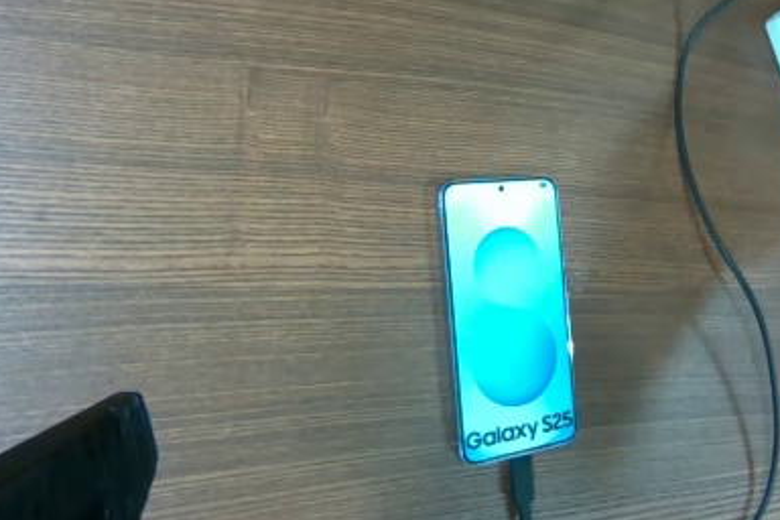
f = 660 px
Checking: how far is the phone seen at <502, 230> from my camera right now? Don't use digits.
Thirty-five centimetres
What does the phone seen at <502, 230> measure lengthwise? Don't use digits.
Fifteen centimetres
